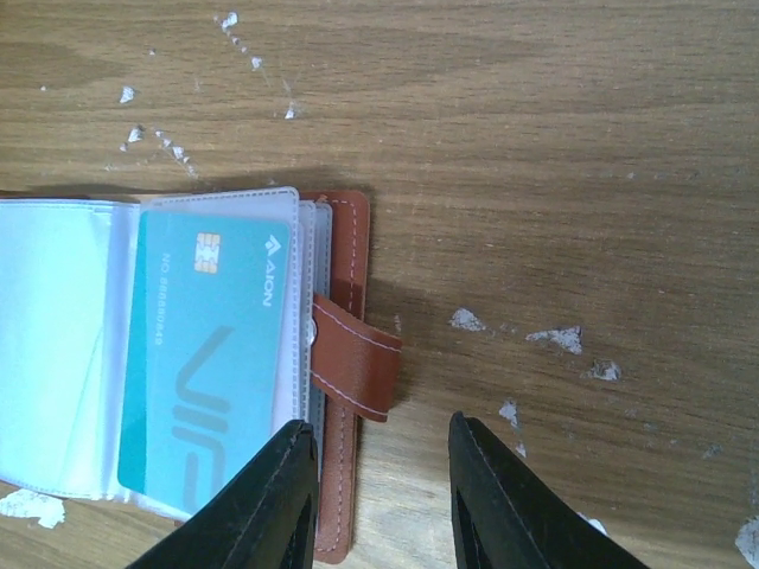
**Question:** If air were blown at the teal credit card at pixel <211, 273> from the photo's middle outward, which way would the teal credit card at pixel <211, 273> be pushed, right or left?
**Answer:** left

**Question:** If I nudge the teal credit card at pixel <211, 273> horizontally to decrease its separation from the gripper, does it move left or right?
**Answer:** right

